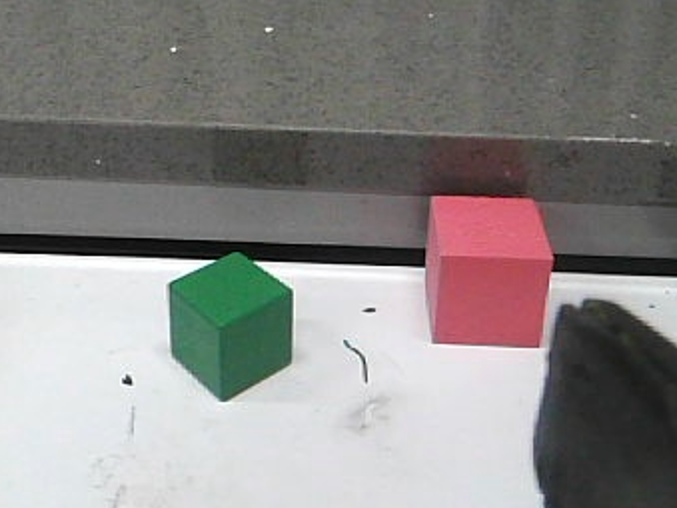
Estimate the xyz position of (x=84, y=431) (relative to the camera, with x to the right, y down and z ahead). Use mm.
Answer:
(-126, 87, 496)

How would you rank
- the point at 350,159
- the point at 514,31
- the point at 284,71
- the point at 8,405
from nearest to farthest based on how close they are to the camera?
the point at 8,405 → the point at 350,159 → the point at 284,71 → the point at 514,31

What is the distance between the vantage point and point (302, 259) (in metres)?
0.623

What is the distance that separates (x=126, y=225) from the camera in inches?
24.03

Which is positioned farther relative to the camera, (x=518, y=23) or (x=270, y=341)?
(x=518, y=23)

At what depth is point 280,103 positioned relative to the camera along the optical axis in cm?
59.2

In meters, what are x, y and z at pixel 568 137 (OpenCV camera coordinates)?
(0.132, -0.068, 0.569)

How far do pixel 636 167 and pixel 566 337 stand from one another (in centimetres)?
49.4

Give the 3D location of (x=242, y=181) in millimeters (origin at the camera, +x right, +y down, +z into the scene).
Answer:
(-58, -44, 589)

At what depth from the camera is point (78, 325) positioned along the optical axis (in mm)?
562

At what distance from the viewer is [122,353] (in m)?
0.544

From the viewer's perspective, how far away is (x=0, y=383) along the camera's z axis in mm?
520

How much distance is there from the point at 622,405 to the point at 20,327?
504 mm

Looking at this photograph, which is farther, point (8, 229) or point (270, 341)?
point (8, 229)

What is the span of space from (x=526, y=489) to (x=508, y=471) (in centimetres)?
1.2

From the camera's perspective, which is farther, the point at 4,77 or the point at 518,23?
the point at 518,23

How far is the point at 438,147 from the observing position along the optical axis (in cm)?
57.2

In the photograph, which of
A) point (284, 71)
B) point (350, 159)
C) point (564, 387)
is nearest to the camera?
point (564, 387)

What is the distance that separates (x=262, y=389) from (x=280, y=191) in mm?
128

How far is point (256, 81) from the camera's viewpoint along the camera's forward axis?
618 millimetres

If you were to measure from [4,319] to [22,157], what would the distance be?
3.81 inches

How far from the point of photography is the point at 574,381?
0.357 ft

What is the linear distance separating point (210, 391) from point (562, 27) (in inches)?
14.93
